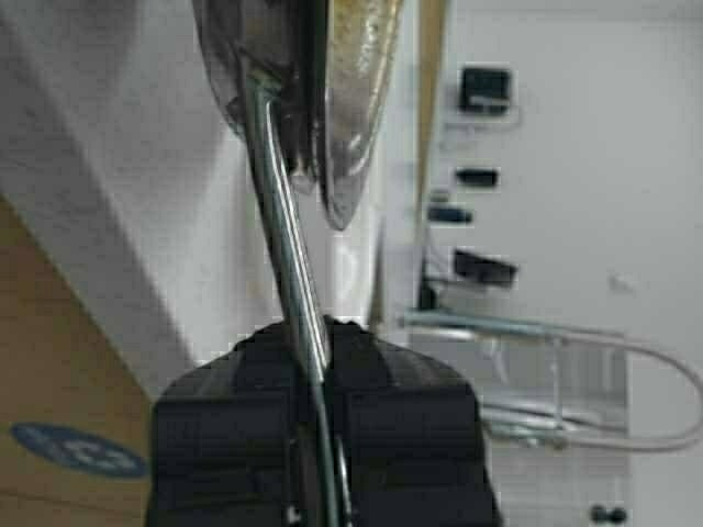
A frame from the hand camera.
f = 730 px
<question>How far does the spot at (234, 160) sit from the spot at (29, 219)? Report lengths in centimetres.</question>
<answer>approx. 10.5 cm</answer>
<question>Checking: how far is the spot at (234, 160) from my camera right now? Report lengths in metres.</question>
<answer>approx. 0.329 m</answer>
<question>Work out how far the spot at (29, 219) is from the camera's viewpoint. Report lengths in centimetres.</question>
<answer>approx. 24.7 cm</answer>
